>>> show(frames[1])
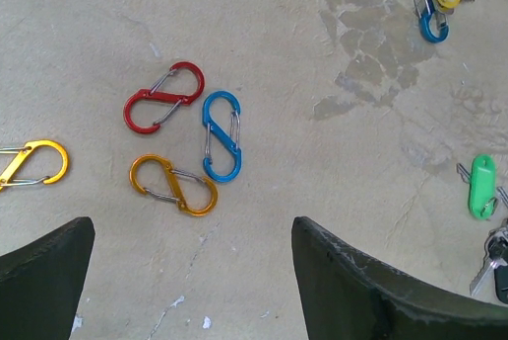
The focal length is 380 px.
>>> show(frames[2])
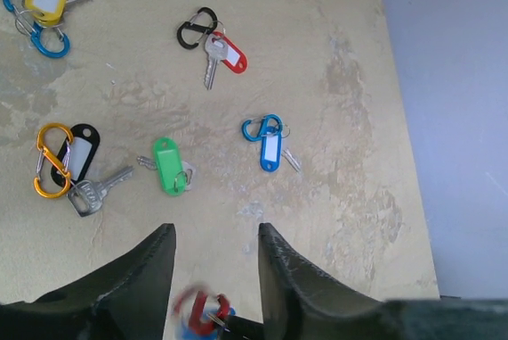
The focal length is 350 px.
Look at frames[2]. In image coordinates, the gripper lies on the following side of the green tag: right.
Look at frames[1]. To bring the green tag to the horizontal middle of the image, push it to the left.
